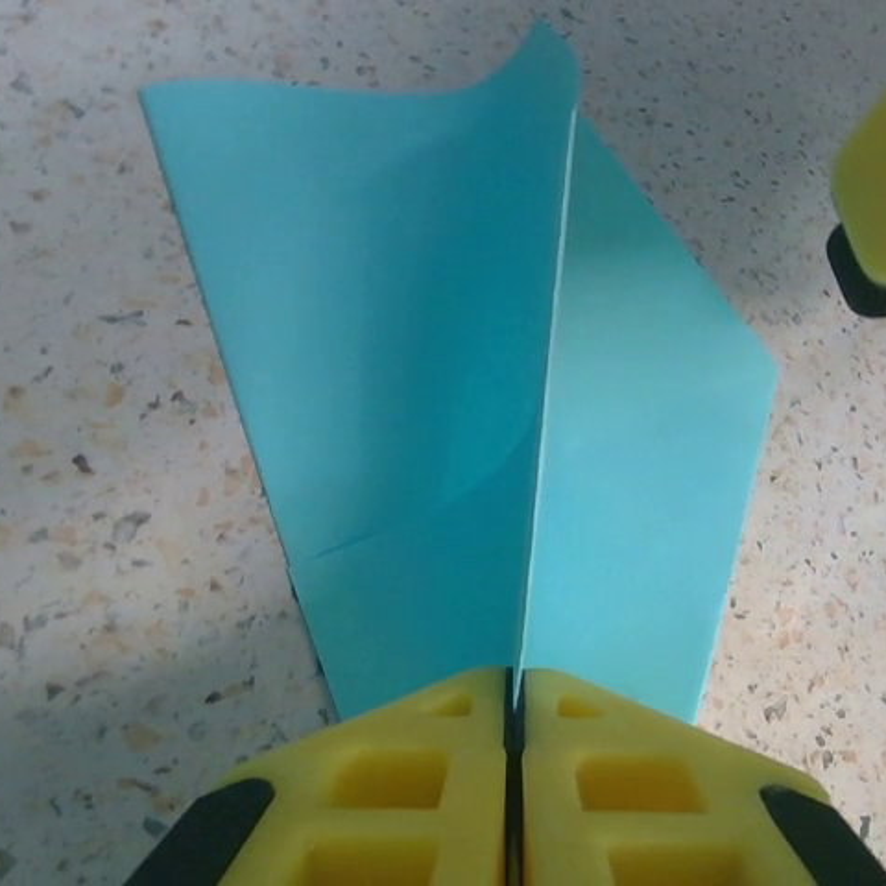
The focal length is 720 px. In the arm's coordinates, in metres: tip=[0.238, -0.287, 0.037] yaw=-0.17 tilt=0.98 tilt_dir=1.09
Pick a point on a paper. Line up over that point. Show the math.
Paper: at (502, 484)
Where the gripper would land: (444, 719)
Offset right in the picture ≈ 0.009 m
Offset up in the picture ≈ 0.042 m
Picture right, in the arm's axes = (cos(yaw), sin(yaw)) = (cos(-0.17), sin(-0.17)) = (0.986, -0.169)
Picture up, in the arm's axes = (-sin(yaw), cos(yaw)) = (0.169, 0.986)
Move = offset right · picture right + offset up · picture up = 0.009 · (0.986, -0.169) + 0.042 · (0.169, 0.986) = (0.016, 0.040) m
Goal = tip + move = (0.238, -0.287) + (0.016, 0.040) = (0.254, -0.247) m
Length of the move = √(0.016² + 0.040²) = 0.043 m
Already lined up (within 0.02 m)? 0.043 ≥ 0.02, so no
